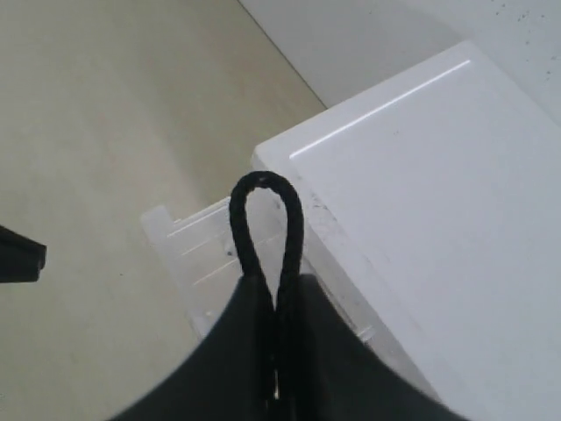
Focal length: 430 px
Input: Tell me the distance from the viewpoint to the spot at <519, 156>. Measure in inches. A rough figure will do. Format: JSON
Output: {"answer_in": 14}
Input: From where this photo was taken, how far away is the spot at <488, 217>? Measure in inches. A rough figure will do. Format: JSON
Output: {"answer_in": 13}
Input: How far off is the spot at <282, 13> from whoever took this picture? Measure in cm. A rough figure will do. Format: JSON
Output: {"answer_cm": 62}
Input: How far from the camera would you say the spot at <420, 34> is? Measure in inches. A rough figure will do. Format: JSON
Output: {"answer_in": 17}
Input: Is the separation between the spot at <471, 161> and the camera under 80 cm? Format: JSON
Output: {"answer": true}
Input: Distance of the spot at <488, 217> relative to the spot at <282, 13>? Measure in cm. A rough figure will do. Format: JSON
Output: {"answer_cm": 43}
